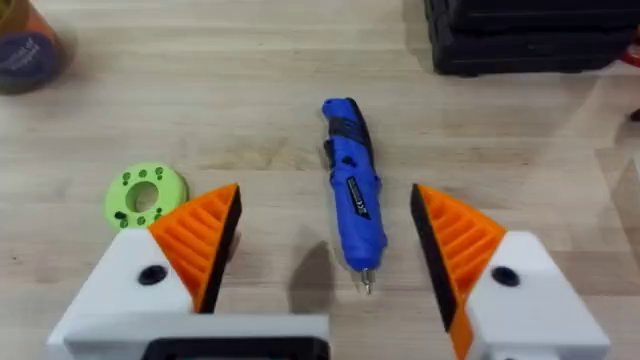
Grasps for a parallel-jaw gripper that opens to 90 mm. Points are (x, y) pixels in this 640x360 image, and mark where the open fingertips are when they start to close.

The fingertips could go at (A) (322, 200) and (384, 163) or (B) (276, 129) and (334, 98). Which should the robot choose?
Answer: A

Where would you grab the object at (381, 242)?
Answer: [[321, 193], [388, 182]]

